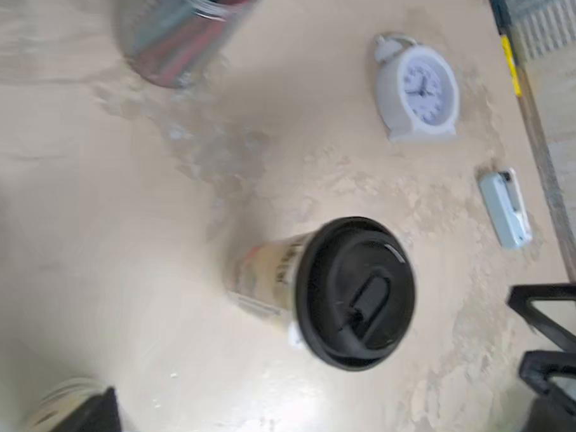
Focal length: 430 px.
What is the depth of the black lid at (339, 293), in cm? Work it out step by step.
Real span ≈ 7.4 cm
Opposite edges: (296, 293), (415, 293)
Span in the image = 415 - 296 = 119 px
Depth = focal length · real span / span in the image = 430 · 7.4 / 119 = 26.7 cm
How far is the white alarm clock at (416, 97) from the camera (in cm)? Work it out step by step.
Real span ≈ 11.2 cm
Opposite edges: (415, 41), (418, 139)
Span in the image = √((418 - 415)² + (139 - 41)²) = 98 px
Depth = focal length · real span / span in the image = 430 · 11.2 / 98 = 49.1 cm
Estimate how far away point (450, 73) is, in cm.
53.9
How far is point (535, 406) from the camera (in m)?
0.092
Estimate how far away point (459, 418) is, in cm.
50.9
